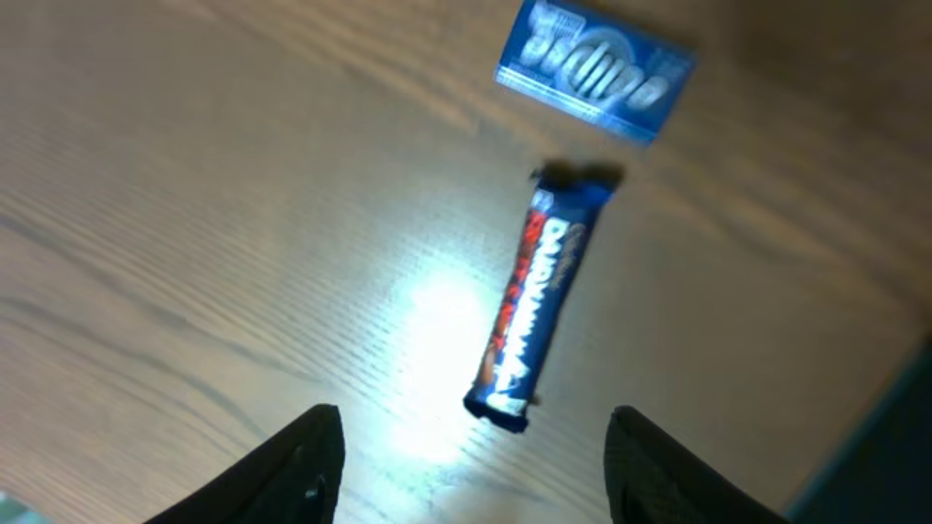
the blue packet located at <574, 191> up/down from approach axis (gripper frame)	0.4 centimeters up
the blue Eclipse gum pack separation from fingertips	16.5 centimeters
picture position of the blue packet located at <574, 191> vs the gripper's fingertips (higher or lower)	higher
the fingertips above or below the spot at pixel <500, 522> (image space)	above
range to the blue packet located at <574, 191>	22.4 centimeters
